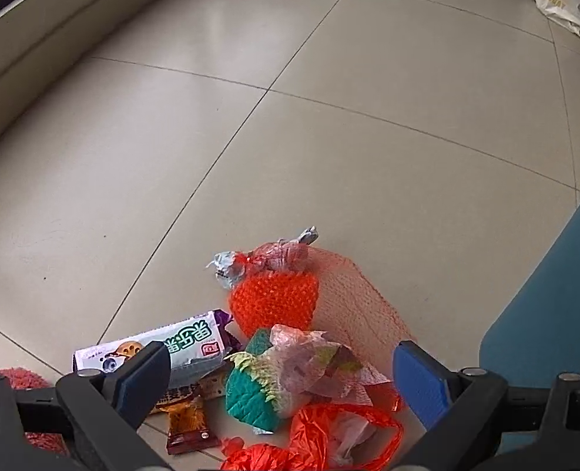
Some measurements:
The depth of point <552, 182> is 0.675 metres.
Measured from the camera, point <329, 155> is 0.693 metres away.
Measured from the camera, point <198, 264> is 0.577 metres away.
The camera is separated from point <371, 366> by 0.475 metres.
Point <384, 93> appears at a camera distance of 0.791 metres.
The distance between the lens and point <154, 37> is 0.917 metres.
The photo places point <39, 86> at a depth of 0.806 metres.
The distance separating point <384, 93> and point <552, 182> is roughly 0.354 metres.
